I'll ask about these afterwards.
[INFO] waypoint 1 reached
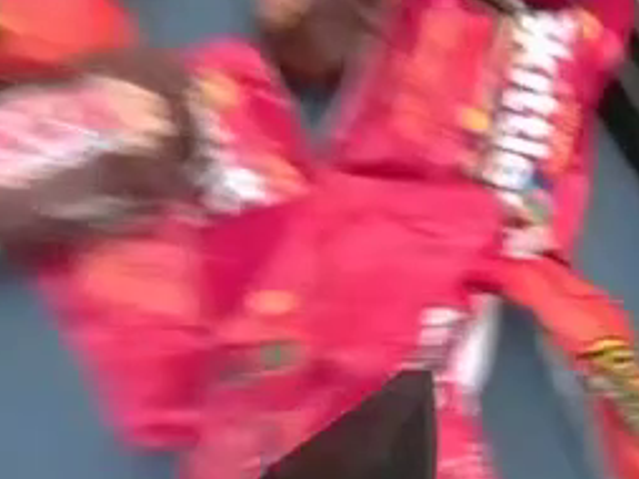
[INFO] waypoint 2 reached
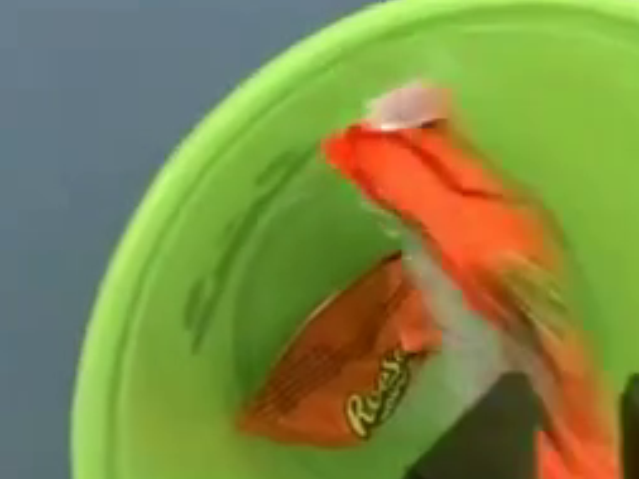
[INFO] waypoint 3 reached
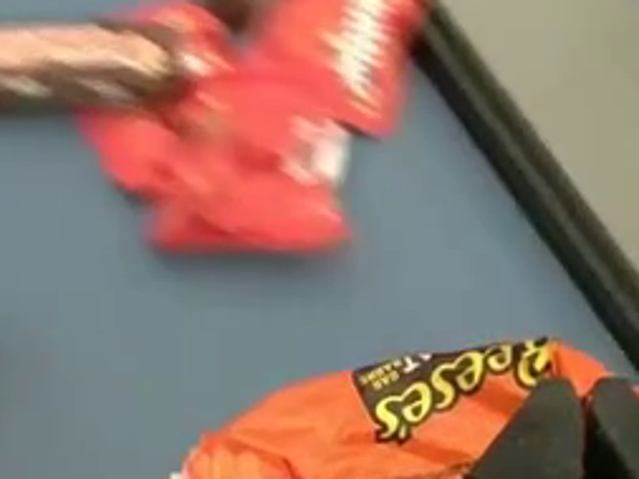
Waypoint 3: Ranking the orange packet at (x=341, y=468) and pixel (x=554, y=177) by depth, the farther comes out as pixel (x=554, y=177).
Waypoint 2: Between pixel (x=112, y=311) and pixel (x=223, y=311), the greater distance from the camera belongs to pixel (x=223, y=311).
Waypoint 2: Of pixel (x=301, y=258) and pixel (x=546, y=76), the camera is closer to pixel (x=546, y=76).
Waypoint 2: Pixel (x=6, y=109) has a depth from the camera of 233 millimeters.
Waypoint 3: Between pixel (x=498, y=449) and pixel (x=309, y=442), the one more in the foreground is pixel (x=498, y=449).
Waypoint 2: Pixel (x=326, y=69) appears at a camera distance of 131 millimeters.
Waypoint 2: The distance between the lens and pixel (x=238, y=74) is 237 millimeters.
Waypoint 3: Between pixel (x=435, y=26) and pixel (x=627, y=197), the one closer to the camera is pixel (x=435, y=26).
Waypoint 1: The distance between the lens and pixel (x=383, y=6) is 205 millimeters.
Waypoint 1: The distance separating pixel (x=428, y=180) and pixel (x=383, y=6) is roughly 44 millimeters.
